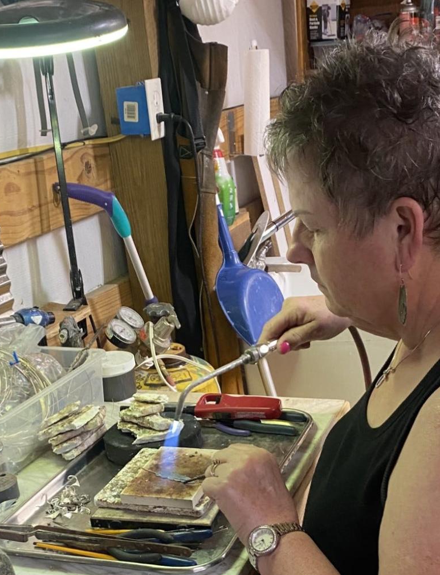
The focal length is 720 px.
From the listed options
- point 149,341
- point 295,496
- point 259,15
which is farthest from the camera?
point 259,15

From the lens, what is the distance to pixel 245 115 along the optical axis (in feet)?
7.22

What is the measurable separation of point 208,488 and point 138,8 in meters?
1.16

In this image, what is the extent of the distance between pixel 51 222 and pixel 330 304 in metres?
0.83

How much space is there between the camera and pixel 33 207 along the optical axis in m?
1.47

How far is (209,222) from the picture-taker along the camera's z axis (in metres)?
1.80

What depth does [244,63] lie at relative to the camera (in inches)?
86.5

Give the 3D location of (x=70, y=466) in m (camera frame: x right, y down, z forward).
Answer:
(-0.23, 0.27, 1.09)

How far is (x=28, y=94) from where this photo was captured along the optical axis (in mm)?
1465

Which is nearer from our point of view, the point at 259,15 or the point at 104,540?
the point at 104,540

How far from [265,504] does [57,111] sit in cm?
103

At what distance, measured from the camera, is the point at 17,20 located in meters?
1.12

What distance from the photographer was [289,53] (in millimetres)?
2927

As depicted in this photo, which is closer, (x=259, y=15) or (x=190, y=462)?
(x=190, y=462)

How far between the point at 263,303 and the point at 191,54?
0.64 metres

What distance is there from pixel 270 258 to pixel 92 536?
144 centimetres

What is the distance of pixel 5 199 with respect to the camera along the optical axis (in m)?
1.38

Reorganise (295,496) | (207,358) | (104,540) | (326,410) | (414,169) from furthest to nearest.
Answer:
(207,358) → (326,410) → (295,496) → (104,540) → (414,169)

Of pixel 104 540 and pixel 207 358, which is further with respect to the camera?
pixel 207 358

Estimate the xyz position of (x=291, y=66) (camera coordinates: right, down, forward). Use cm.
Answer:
(29, -90, 293)

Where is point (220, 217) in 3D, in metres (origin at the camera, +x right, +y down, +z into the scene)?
(0.00, -0.18, 1.82)

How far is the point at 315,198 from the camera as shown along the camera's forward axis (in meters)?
0.77

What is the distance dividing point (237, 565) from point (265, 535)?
7 centimetres
